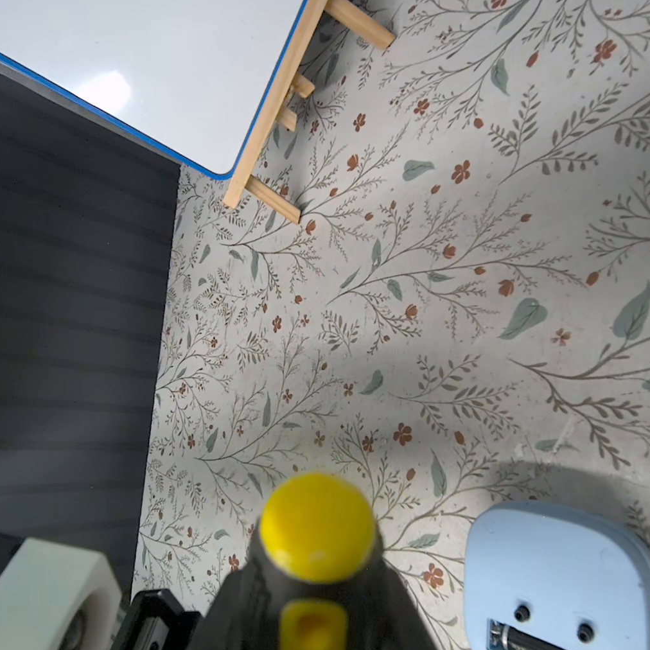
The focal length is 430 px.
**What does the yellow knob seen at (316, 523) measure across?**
19mm

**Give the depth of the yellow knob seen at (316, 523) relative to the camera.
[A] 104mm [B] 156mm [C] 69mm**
C

